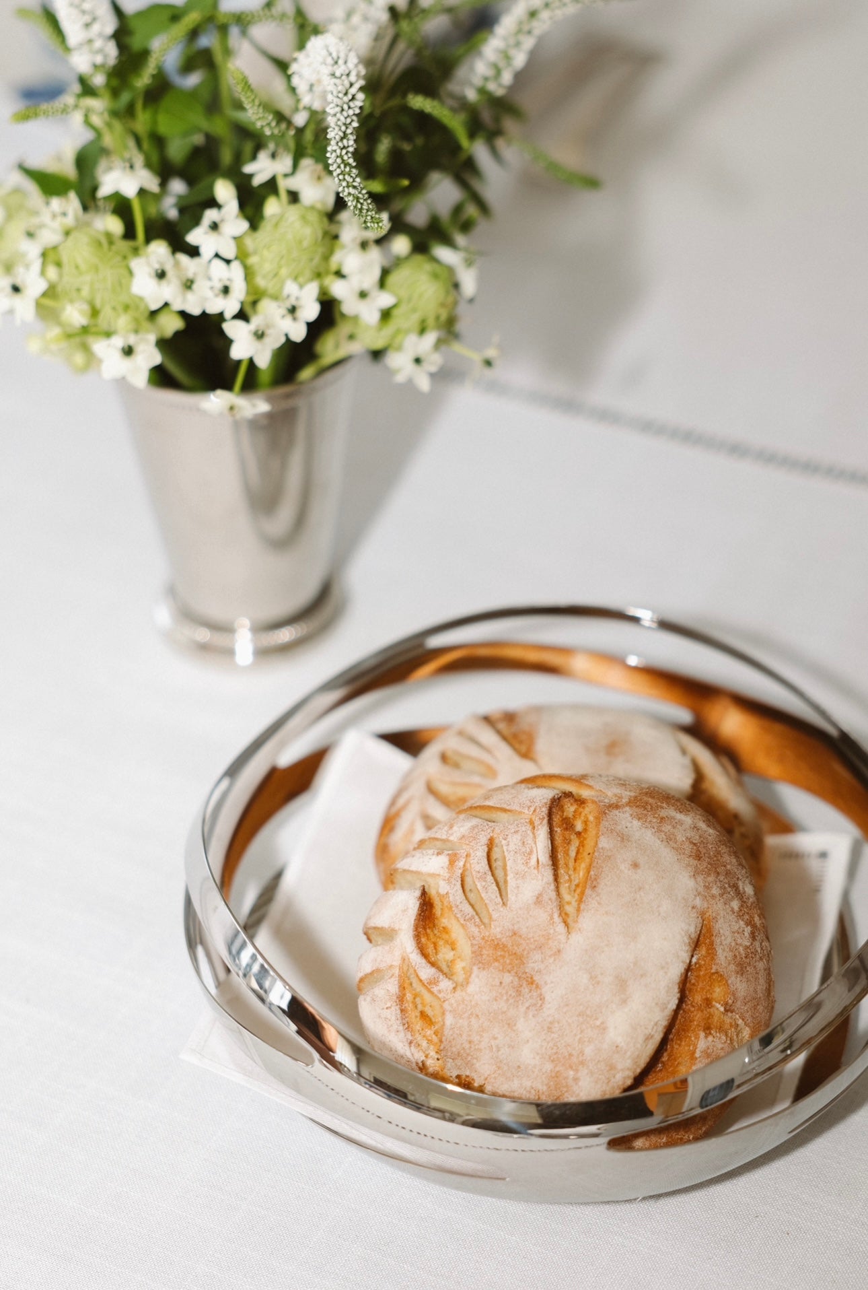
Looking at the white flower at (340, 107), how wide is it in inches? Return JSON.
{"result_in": 0.8}
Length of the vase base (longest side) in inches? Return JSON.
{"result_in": 2.9}
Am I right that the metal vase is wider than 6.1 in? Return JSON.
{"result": false}
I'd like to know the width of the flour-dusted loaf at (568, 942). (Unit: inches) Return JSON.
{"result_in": 4.9}
